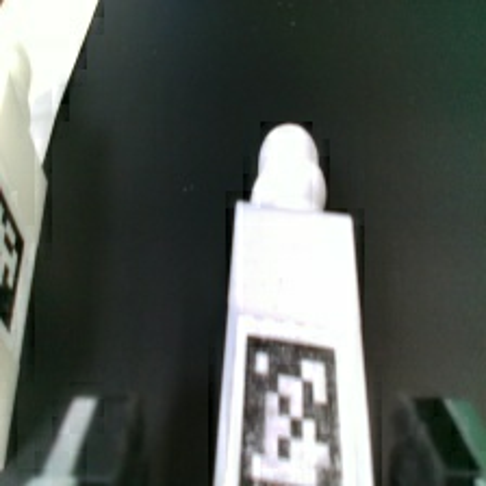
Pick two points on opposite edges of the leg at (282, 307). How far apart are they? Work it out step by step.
Physical span ~ 2.9 cm
Opposite edges: (228, 307), (359, 307)
Span in pixels = 359 - 228 = 131 px
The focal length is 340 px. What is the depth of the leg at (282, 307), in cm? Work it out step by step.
Distance = focal length * physical span / span in pixels = 340 * 2.9 / 131 = 7.5 cm
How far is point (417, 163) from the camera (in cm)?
14.2
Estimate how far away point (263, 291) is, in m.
0.078
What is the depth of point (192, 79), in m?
0.159
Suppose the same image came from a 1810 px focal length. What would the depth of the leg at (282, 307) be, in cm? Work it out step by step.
Distance = focal length * physical span / span in pixels = 1810 * 2.9 / 131 = 40.1 cm
